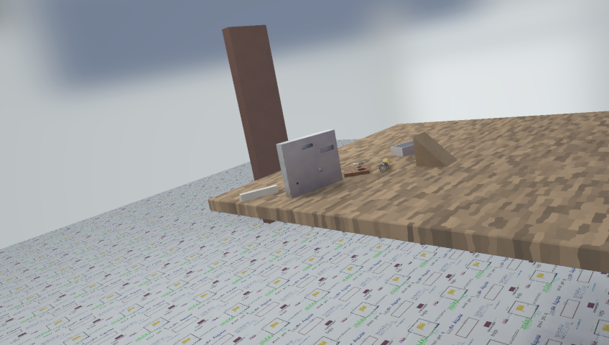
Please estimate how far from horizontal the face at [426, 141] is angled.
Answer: Around 43°.
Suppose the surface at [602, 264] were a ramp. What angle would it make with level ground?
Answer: Around 90°.
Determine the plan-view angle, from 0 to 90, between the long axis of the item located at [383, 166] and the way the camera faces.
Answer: Around 20°.
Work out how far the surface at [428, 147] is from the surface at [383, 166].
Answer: Around 0.108 m.
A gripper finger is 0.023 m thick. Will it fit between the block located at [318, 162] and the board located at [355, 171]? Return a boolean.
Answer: False
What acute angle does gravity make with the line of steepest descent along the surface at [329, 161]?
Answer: Around 0°.
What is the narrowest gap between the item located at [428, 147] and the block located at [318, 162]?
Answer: Around 0.174 m.
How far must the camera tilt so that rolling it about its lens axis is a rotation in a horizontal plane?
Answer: Around 77°.
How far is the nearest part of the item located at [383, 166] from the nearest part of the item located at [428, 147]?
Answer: Around 0.064 m.
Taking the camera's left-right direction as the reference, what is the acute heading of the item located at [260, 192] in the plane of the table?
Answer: Around 18°.
